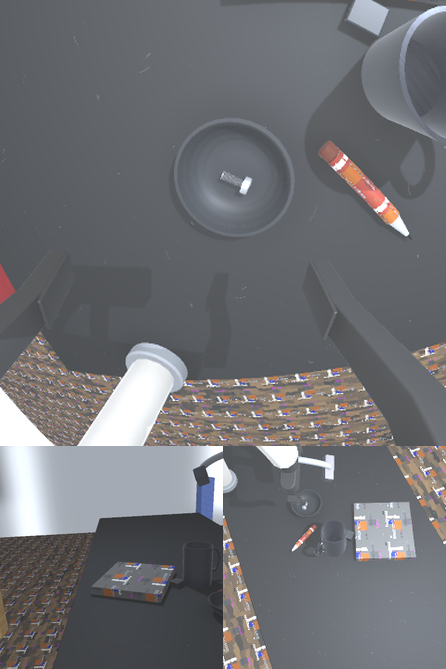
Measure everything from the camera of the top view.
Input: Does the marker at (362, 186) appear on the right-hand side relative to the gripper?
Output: Yes.
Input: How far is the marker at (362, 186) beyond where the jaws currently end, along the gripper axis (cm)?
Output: 11.0
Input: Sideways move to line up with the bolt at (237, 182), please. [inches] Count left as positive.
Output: -1.5
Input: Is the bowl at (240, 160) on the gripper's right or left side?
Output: right
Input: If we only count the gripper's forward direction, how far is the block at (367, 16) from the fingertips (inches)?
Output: 4.7
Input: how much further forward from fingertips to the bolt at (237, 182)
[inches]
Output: 5.7
